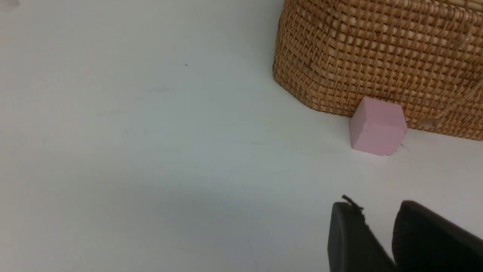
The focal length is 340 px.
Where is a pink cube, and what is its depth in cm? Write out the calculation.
Position in the image: (377, 126)
Edge pixels: (350, 120), (405, 134)
Apparent size = sqrt((405 - 350)^2 + (134 - 120)^2) = 57 px
Actual size: about 5.1 cm
Distance from the camera = focal length * actual size / apparent size = 340 * 5.1 / 57 = 30.4 cm
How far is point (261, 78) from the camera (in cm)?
36.5
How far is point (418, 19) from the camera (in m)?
0.27
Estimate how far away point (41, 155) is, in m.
0.25
